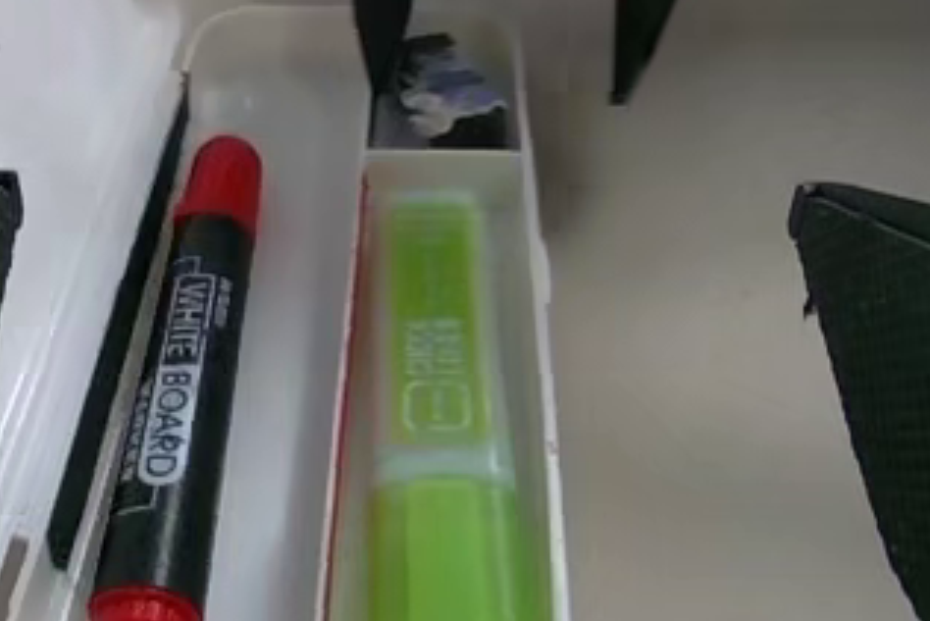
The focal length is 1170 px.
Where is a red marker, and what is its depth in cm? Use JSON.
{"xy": [160, 537], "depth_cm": 18.5}
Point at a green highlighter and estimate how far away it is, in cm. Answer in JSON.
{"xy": [454, 616], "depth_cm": 17.4}
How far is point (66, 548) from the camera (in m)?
0.191
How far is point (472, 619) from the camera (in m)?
0.173
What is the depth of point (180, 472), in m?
0.195
